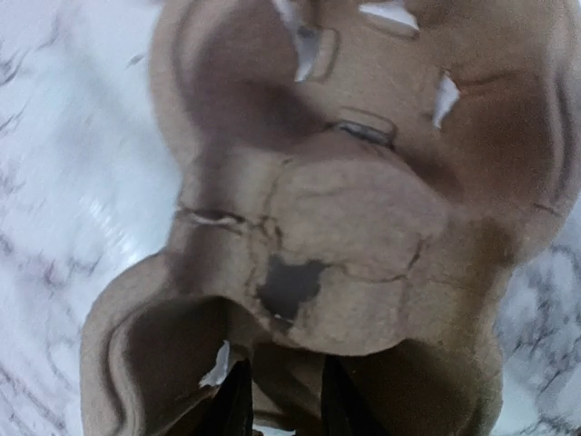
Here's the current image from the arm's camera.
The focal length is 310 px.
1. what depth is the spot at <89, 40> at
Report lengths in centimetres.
around 9.7 centimeters
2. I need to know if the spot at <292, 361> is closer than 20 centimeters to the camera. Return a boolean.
true
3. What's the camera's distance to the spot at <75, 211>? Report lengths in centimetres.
around 10.1 centimeters
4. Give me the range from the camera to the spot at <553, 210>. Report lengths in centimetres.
around 8.6 centimeters
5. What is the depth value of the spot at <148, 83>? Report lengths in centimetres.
around 9.7 centimeters
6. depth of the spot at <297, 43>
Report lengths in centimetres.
around 9.6 centimeters
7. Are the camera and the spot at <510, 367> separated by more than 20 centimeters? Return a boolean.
false
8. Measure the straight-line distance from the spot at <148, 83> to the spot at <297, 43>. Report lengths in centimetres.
around 5.4 centimeters
